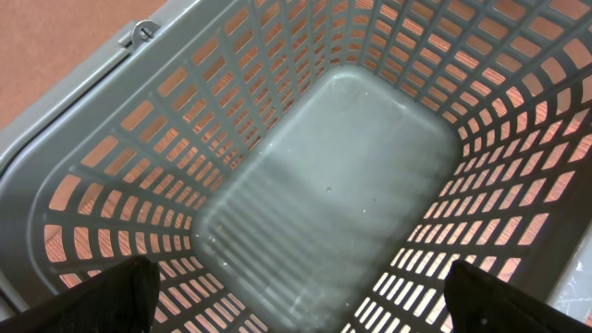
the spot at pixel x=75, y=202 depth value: 0.185 m
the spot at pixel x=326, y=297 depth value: 0.329 m
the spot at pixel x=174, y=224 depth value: 0.312 m
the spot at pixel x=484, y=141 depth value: 0.332 m
